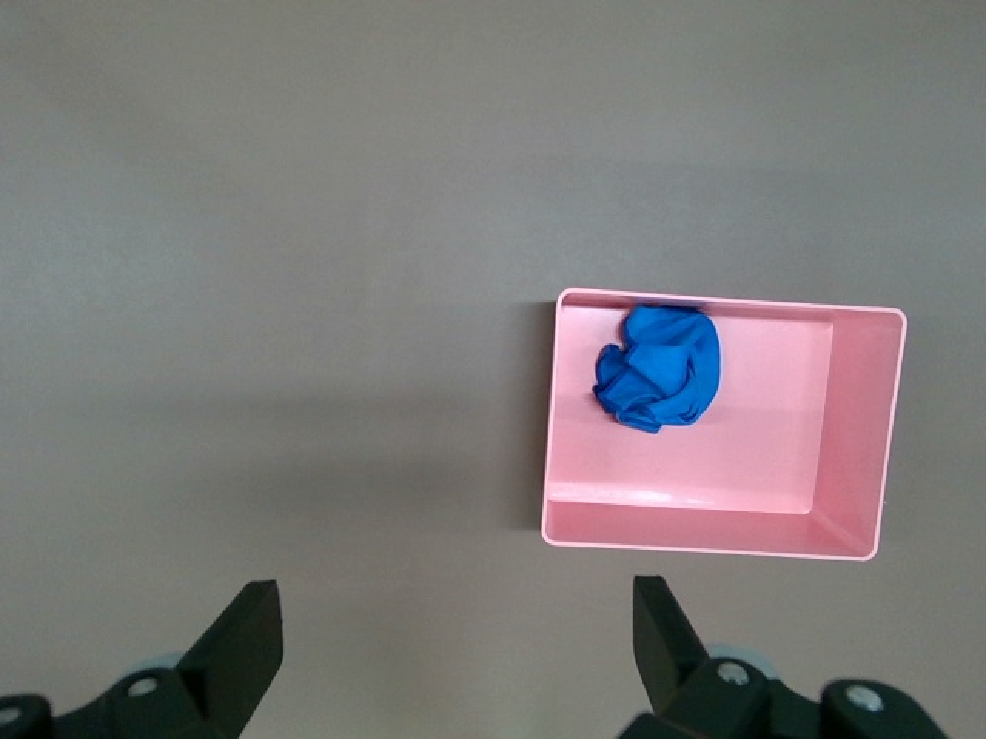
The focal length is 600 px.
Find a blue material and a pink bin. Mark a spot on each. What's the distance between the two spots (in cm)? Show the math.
Blue material: pixel (658, 384), depth ≈ 60.7 cm
Pink bin: pixel (778, 473), depth ≈ 66.2 cm
Offset in the image plane ≈ 18.1 cm
Depth offset = 66.2 - 60.7 = 5.5 cm
Straight-line distance = sqrt(offset in the image plane^2 + depth offset^2) = sqrt(18.1^2 + 5.5^2) = 18.9 cm
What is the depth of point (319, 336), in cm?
64.7
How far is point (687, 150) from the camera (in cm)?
62.3
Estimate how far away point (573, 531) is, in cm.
59.6
